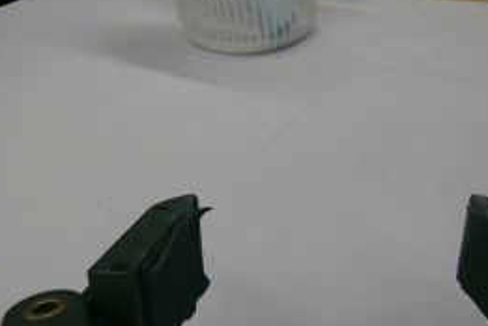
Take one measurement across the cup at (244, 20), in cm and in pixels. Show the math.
Actual size ≈ 11.6 cm
Edge pixels: (180, 20), (316, 20)
Apparent size = 316 − 180 = 136 px
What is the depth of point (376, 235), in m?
0.188
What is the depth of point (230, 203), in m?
0.212
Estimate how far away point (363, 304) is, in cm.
16.2
